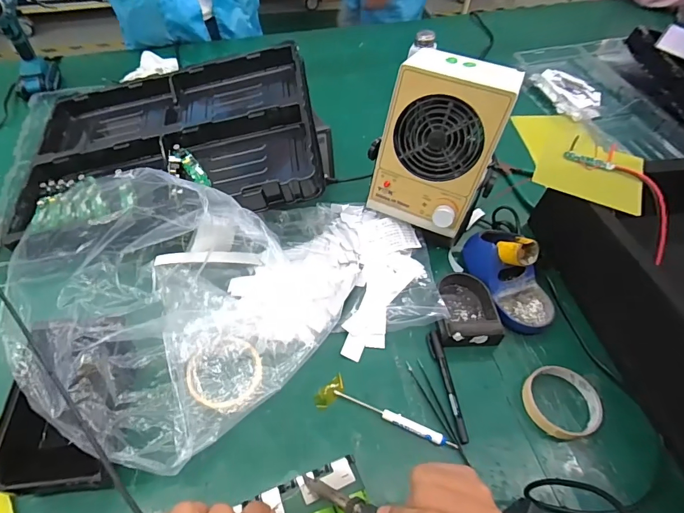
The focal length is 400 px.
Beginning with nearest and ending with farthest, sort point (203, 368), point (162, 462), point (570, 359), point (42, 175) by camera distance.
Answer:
point (162, 462) < point (203, 368) < point (570, 359) < point (42, 175)

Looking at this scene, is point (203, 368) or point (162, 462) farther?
point (203, 368)

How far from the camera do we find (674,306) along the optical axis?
46.1 cm

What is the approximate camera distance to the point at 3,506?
1.250 ft

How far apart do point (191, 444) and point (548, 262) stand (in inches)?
21.67

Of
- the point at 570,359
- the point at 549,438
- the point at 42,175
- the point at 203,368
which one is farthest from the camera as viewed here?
the point at 42,175

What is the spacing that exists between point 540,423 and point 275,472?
30.7 cm

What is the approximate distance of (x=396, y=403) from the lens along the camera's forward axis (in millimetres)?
490

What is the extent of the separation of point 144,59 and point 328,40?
45.3 cm

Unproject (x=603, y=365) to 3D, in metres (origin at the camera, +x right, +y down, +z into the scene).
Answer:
(0.332, 0.141, 0.546)

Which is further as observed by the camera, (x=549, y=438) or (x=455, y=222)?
(x=455, y=222)

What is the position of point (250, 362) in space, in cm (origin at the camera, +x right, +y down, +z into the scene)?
(-10.9, 12.4, 46.1)

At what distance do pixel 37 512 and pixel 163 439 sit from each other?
0.515ft

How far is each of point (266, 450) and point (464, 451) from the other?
221mm

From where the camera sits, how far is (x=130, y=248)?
0.541 metres

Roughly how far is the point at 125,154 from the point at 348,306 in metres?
0.437

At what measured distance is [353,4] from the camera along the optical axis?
1.460m

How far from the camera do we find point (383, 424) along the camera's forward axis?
0.471m

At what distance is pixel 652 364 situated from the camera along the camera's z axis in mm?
482

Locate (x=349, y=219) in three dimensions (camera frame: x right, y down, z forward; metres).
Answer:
(0.010, -0.059, 0.648)

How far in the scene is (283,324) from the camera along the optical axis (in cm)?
51.6

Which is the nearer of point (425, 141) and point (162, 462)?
point (162, 462)

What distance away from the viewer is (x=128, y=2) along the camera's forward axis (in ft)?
2.915
